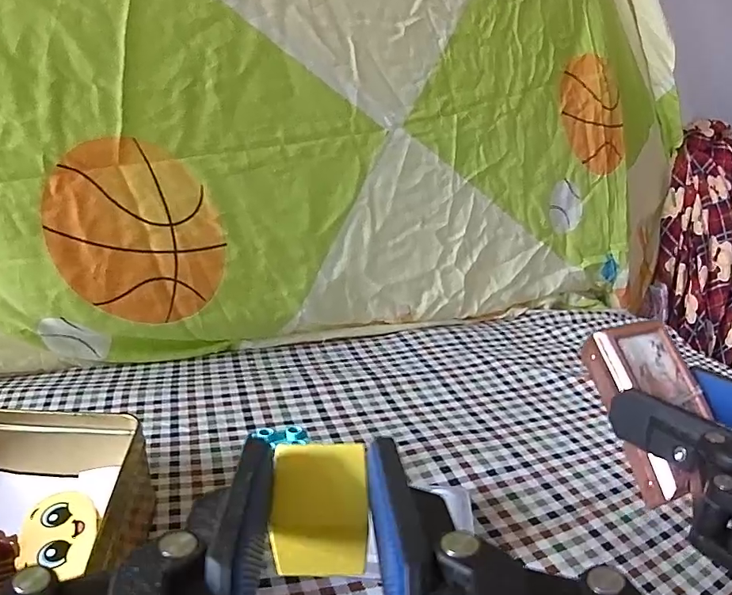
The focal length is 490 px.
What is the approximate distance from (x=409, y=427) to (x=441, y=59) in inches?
13.74

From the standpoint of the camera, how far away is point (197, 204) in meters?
0.372

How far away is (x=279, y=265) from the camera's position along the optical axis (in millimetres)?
418

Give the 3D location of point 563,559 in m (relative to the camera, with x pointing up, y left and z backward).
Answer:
(-0.131, -0.105, -0.208)

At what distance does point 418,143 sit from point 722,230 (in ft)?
1.916

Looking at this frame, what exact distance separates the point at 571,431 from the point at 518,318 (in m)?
0.229

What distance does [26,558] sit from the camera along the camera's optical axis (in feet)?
0.456

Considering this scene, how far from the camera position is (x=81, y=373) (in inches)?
15.04

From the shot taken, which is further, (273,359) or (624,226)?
(624,226)

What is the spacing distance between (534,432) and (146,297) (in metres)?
0.321

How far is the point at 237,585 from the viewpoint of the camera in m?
0.067

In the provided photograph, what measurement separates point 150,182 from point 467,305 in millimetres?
343

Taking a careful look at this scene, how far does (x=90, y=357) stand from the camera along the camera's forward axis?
0.382m

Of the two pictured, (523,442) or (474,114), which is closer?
(523,442)

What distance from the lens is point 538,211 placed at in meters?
0.538

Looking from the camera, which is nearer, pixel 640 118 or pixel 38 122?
pixel 38 122

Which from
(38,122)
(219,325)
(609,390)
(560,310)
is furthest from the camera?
(560,310)

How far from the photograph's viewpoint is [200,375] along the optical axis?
398 millimetres

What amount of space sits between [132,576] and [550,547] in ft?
0.737

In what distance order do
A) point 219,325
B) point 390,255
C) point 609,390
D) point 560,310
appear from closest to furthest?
1. point 609,390
2. point 219,325
3. point 390,255
4. point 560,310

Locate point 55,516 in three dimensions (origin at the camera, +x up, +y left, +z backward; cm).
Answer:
(-9.5, 13.5, -16.5)

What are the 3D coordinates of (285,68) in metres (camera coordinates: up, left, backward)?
(0.196, 0.064, -0.376)

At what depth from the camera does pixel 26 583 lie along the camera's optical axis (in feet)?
0.173
